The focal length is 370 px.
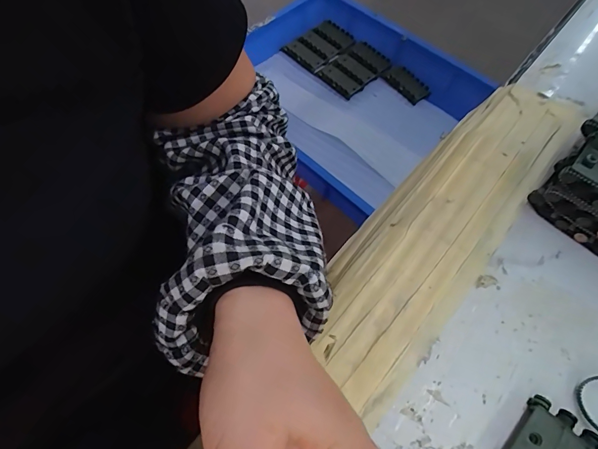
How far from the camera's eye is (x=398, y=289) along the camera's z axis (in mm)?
223

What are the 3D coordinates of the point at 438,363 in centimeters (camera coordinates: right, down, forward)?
(8.0, 7.9, 21.4)

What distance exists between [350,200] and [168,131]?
12.39 inches

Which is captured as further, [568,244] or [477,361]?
[568,244]

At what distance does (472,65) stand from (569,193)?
50.7cm

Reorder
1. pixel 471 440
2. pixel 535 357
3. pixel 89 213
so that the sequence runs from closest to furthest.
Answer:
1. pixel 471 440
2. pixel 535 357
3. pixel 89 213

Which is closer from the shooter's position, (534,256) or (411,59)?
(534,256)

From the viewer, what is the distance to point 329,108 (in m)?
0.70

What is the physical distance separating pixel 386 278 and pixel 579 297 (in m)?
0.12

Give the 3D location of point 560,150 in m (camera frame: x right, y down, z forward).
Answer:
(0.198, -0.056, 0.285)

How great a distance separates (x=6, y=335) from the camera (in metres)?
0.26

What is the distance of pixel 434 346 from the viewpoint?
0.713 feet

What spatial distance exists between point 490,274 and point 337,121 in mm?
488

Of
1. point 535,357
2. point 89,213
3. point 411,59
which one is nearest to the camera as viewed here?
point 535,357

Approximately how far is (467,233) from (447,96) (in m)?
0.55

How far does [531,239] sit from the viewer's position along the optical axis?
0.824ft

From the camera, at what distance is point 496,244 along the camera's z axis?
0.25 meters

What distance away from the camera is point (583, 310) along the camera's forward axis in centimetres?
23.1

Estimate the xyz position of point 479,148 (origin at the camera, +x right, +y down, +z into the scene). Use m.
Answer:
(0.135, -0.057, 0.280)

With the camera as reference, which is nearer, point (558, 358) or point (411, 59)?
point (558, 358)

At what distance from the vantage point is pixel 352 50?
0.75 metres

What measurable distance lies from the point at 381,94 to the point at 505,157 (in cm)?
47.6

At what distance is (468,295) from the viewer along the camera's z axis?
0.23 m
